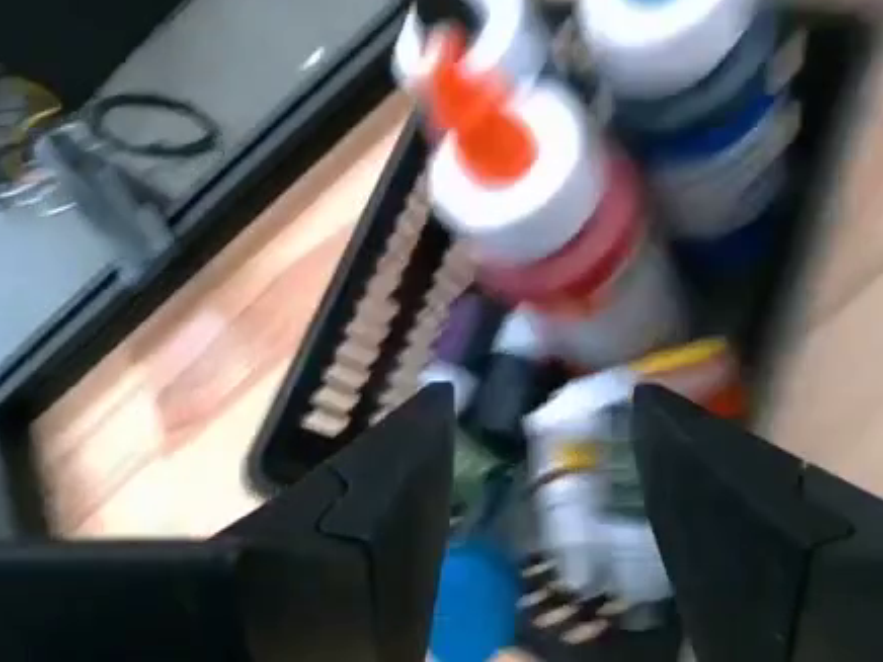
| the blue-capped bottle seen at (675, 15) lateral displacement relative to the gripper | right by 0.021 metres |
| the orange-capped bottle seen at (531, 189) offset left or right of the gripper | left by 0.003 metres |
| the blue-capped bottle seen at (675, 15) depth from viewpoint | 0.108 metres |
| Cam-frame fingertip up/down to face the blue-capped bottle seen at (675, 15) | up |
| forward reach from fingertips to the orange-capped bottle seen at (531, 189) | 0.009 metres |
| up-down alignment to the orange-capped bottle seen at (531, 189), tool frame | up by 0.036 metres |
